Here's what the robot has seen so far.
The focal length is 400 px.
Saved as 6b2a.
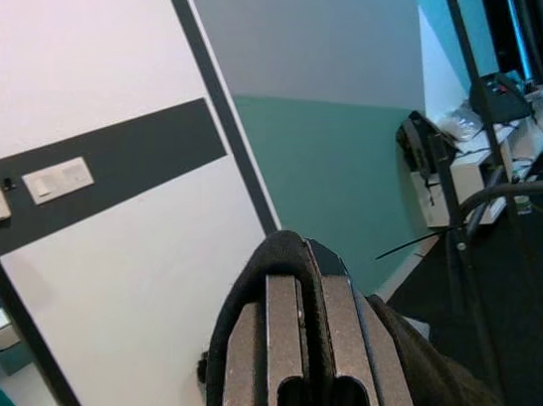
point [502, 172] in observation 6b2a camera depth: 89.5 centimetres.
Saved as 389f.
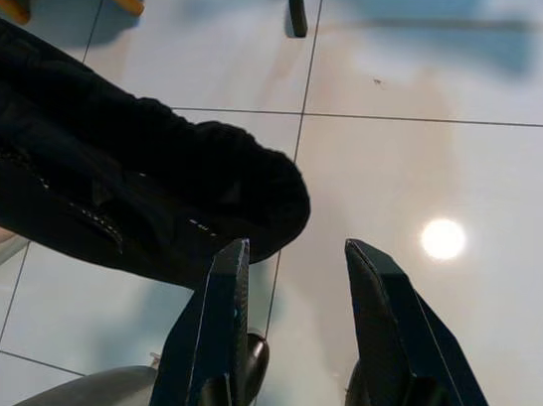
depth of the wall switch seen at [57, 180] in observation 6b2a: 103.9 centimetres.
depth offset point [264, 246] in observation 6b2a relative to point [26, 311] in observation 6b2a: -87.9 centimetres.
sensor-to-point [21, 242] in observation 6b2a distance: 97.6 centimetres.
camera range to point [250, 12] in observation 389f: 91.0 centimetres.
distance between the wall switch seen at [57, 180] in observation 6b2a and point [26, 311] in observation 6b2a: 33.6 centimetres.
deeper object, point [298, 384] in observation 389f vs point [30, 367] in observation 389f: Point [30, 367] in observation 389f.
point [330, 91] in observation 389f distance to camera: 82.3 centimetres.
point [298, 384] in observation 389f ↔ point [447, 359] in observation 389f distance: 68.3 centimetres.
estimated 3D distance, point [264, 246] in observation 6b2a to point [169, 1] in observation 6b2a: 141.6 centimetres.
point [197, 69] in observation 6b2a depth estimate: 134.6 centimetres.
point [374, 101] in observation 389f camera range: 79.7 centimetres.
